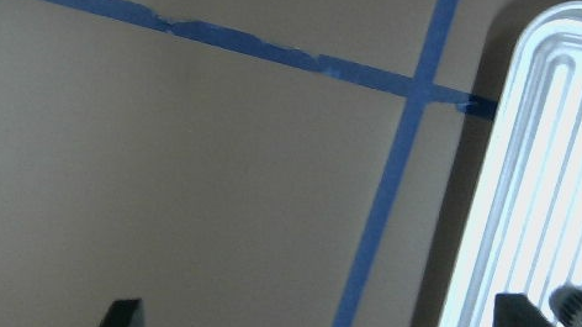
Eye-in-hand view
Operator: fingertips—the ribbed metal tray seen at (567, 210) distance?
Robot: 18.5 centimeters
